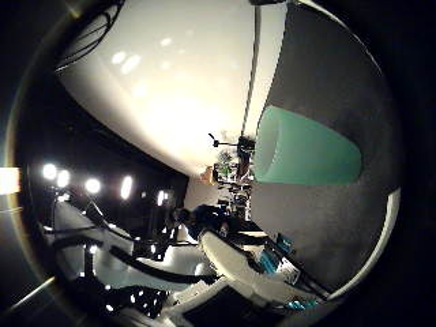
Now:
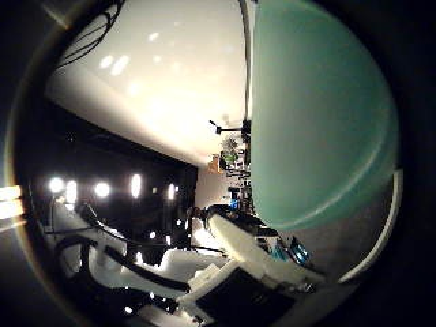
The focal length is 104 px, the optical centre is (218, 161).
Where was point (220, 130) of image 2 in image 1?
[217, 143]
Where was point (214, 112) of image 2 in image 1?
[214, 126]
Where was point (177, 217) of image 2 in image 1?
[164, 225]
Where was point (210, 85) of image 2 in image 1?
[215, 102]
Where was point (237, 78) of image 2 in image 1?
[240, 99]
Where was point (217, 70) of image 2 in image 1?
[223, 90]
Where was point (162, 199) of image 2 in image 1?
[150, 205]
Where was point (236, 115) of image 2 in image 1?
[234, 131]
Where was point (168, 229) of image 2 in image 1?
[153, 236]
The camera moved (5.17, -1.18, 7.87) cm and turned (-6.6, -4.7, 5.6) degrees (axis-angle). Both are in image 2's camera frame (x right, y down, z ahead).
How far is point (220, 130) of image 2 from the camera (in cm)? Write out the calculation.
Same point in image 1: (217, 143)
Lens distortion: small
Corrected for the turn = (217, 143) rotated by (6.6, 4.7, -5.6) degrees = (223, 130)
Disparity in x = 223 - 220 = 3 px, too small to triangulate
Depth ~ 137.2 cm
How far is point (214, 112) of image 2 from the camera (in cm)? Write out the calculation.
Same point in image 1: (214, 126)
Lens distortion: small
Corrected for the turn = (214, 126) rotated by (6.6, 4.7, -5.6) degrees = (218, 112)
Disparity in x = 218 - 214 = 4 px, too small to triangulate
Depth ~ 118.2 cm
